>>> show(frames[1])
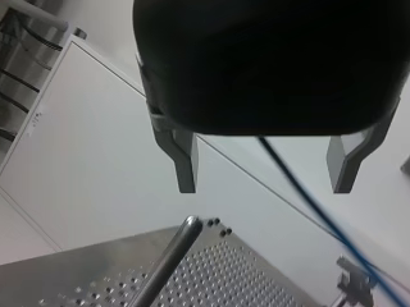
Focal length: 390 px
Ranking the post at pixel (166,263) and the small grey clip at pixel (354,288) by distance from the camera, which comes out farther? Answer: small grey clip
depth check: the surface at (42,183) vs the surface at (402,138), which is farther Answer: surface at (42,183)
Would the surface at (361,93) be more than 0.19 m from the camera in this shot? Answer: No
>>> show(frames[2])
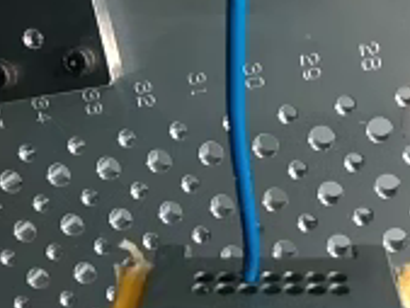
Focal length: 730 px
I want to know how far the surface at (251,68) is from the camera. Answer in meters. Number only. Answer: 0.25
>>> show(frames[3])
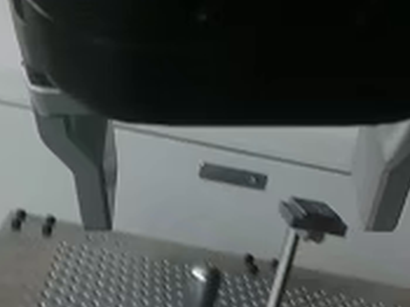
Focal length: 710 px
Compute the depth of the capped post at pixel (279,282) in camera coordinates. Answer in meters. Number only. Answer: 0.60
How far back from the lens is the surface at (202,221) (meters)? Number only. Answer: 1.22
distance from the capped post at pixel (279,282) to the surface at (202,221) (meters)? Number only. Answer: 0.62
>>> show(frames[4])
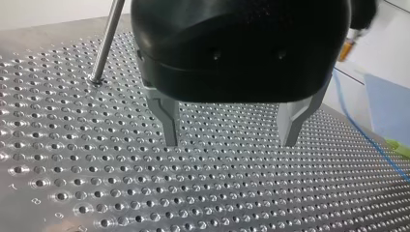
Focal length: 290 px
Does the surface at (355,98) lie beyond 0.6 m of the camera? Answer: Yes
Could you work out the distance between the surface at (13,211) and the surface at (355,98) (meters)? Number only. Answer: 1.23
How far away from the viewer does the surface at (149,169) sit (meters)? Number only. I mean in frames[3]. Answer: 1.19
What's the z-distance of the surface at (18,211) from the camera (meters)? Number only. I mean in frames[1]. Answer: 1.60
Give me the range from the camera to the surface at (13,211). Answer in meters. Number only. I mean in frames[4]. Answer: 0.21
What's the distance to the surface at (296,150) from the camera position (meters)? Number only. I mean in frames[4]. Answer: 0.49
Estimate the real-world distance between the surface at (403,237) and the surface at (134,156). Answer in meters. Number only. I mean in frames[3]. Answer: 0.49
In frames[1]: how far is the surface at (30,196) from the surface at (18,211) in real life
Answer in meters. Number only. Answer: 0.08
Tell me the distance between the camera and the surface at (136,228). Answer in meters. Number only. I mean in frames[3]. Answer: 1.21
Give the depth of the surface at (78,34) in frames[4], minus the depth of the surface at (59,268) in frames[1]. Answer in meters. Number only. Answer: 0.09
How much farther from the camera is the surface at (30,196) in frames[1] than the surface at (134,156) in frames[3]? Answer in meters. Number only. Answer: 0.40
